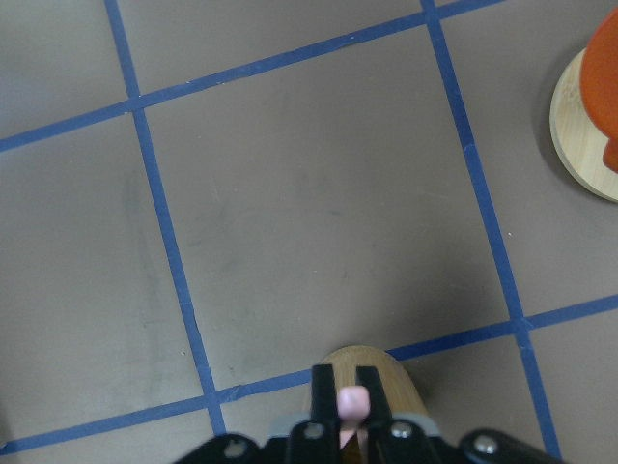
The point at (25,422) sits 35.9 cm from the camera.
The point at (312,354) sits 34.1 cm from the camera.
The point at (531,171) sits 32.9 cm from the camera.
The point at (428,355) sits 33.3 cm from the camera.
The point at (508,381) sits 32.9 cm from the camera.
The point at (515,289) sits 32.9 cm from the camera.
